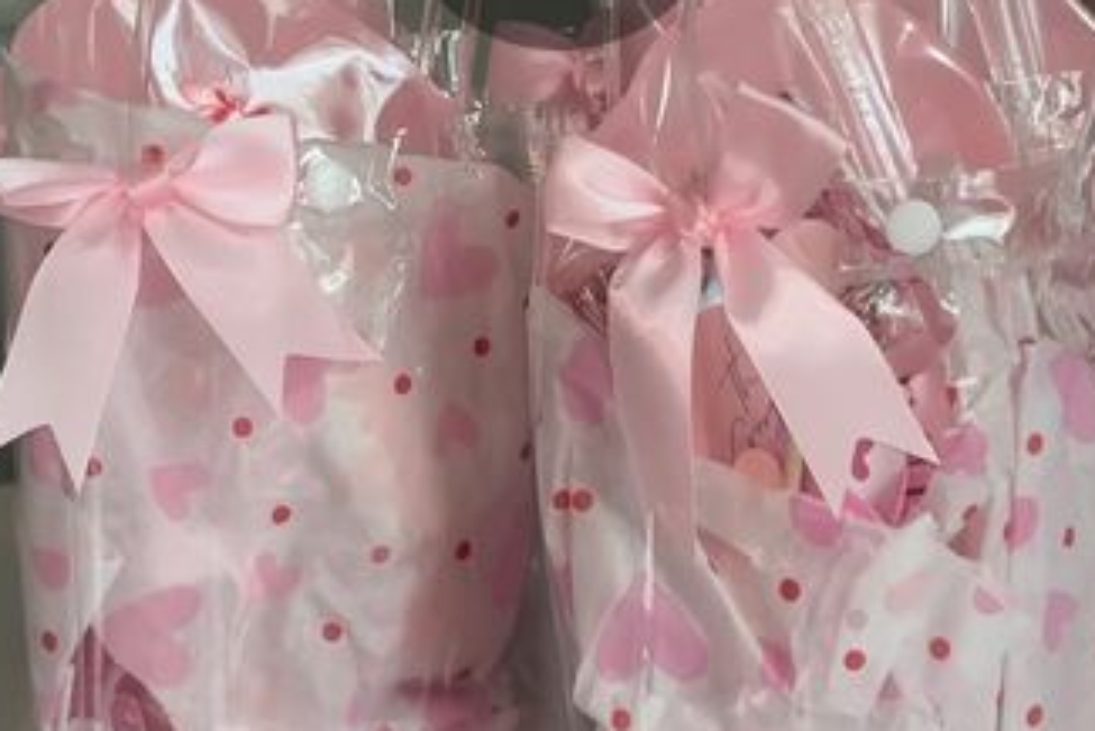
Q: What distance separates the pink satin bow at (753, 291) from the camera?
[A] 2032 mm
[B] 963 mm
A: B
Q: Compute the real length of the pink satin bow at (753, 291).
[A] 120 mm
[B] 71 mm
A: A
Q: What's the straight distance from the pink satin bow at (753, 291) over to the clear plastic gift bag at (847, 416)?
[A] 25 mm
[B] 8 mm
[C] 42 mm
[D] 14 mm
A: C
